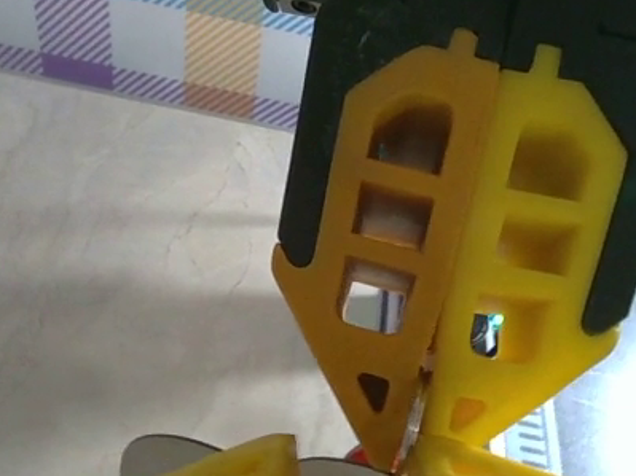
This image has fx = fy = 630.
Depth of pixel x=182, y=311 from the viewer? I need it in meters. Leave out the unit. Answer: 0.488
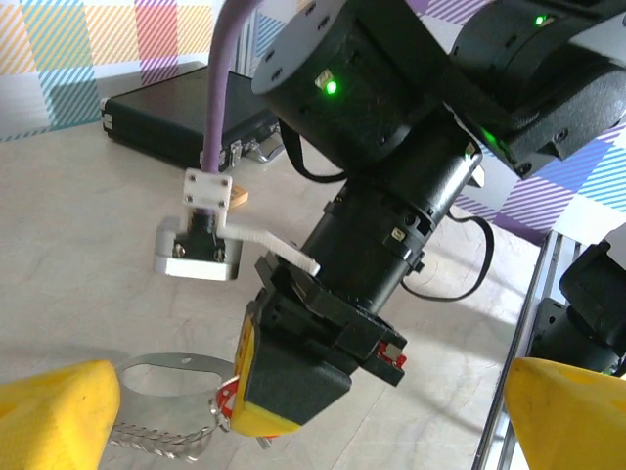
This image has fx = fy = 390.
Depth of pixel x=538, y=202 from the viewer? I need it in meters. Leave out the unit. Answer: 0.666
